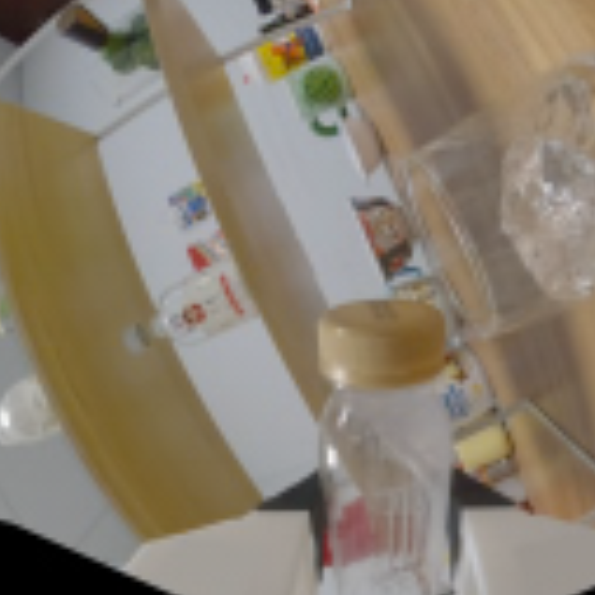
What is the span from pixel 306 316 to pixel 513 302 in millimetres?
178

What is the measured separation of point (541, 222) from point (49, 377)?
28.3 cm

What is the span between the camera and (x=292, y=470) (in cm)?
221.0

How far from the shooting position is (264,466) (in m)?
2.265

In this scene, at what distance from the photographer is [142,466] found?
0.285 metres

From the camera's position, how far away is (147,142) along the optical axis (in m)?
2.096

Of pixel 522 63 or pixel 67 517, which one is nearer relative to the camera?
pixel 522 63

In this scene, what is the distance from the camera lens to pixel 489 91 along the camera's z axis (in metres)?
0.183

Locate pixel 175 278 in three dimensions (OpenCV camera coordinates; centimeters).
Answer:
(-67.1, -9.4, 217.4)

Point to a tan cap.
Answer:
[381, 344]

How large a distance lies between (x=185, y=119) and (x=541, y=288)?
18.3 centimetres

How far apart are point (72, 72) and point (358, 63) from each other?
262.7cm

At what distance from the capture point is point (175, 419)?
362 mm

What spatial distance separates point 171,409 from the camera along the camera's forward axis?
14.34 inches

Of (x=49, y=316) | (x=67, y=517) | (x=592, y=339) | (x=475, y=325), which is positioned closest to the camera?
(x=475, y=325)

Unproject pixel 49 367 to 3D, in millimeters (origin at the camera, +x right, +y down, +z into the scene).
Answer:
(-173, 49, 239)

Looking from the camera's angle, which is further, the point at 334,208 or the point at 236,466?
the point at 334,208

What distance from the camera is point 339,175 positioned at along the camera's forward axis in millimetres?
1978
